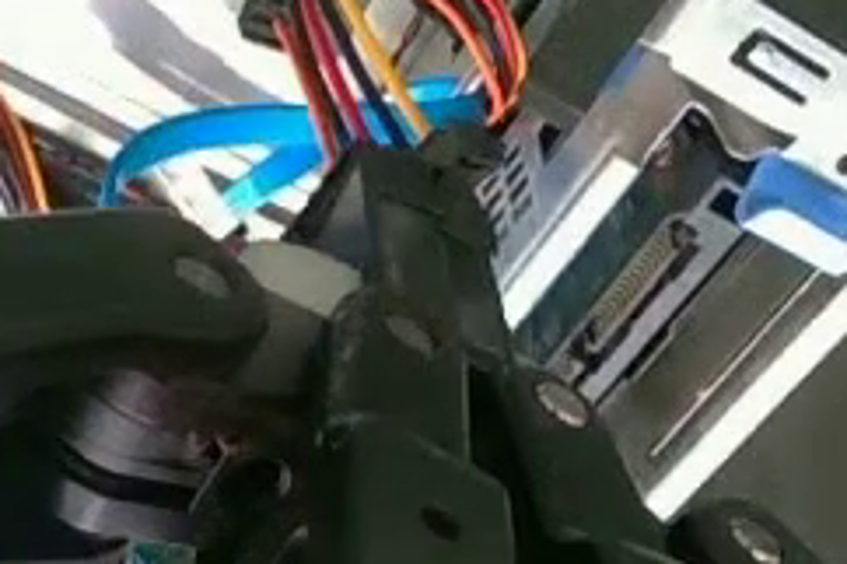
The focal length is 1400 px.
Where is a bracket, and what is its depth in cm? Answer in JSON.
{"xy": [782, 211], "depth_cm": 18.3}
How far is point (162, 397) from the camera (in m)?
0.108
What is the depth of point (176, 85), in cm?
35.4
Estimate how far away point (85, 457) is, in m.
0.108
